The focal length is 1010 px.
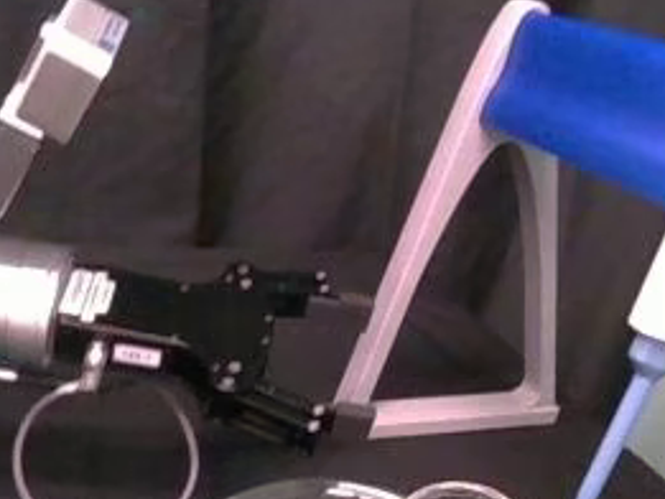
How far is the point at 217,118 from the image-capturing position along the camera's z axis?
936 mm

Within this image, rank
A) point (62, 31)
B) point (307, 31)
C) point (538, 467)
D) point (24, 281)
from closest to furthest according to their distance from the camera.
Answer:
point (62, 31) < point (24, 281) < point (538, 467) < point (307, 31)

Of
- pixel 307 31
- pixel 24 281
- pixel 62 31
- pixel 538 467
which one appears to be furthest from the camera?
pixel 307 31

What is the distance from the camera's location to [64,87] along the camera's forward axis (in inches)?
14.92

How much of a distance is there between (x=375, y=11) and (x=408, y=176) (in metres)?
0.169

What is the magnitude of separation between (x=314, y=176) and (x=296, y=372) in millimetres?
300

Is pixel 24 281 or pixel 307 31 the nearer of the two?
pixel 24 281

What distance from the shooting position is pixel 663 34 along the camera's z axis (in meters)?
0.980

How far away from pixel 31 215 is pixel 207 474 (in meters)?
0.436

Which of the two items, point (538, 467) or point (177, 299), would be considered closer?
point (177, 299)

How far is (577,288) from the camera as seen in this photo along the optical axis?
108.4cm

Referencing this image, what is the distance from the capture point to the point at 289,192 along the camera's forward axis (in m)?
0.983

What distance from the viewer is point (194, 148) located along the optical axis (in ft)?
3.079

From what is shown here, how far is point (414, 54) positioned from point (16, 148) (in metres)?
0.607

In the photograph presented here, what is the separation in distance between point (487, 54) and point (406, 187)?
42.5 centimetres

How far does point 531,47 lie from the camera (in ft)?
1.848

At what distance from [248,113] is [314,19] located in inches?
4.14

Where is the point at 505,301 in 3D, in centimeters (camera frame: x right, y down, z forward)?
(18.6, 5.6, 106.9)

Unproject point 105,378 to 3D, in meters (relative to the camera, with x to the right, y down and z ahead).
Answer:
(-0.105, 0.060, 0.469)

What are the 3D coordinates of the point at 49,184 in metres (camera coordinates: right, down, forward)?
(-0.254, -0.058, 0.919)

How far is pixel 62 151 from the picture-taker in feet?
2.985

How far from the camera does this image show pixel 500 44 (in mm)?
581
